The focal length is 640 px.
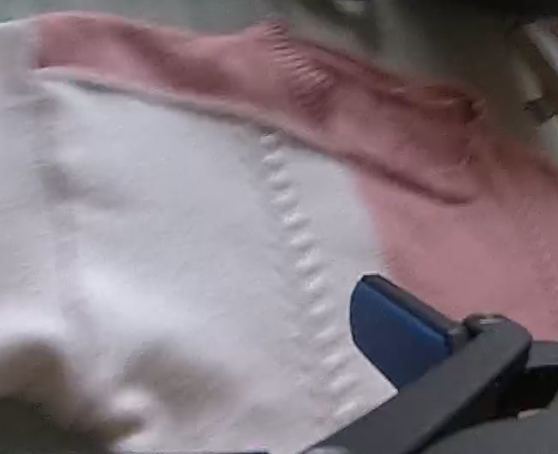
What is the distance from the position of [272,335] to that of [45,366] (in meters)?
0.094

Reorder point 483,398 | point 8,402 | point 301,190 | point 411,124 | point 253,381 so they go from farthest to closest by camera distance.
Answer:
point 411,124
point 301,190
point 253,381
point 8,402
point 483,398

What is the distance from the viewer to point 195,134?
0.270 meters

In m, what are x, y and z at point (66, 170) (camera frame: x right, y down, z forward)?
(-0.074, -0.019, 0.213)

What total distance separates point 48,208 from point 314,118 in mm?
167

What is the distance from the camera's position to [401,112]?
41.4 centimetres

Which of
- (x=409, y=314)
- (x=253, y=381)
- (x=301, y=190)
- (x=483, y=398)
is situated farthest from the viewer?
(x=301, y=190)

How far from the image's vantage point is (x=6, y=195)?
19.4 centimetres

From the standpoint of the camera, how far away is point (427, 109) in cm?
43.5

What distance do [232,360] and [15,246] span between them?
85 mm

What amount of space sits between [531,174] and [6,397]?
43.6 cm

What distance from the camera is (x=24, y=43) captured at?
228 millimetres

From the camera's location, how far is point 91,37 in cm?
25.4

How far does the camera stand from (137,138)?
0.246 meters

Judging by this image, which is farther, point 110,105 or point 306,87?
point 306,87

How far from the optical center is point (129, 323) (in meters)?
0.198

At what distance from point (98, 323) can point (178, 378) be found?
1.28 inches

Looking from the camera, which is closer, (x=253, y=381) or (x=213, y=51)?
(x=253, y=381)

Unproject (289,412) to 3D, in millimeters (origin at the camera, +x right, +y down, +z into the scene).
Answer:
(6, 68, 228)

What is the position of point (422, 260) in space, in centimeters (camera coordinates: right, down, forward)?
(7.5, 1.9, 33.1)

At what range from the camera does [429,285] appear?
323 millimetres

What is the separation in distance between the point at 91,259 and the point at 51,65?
8.4cm

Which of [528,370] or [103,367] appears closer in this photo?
[528,370]
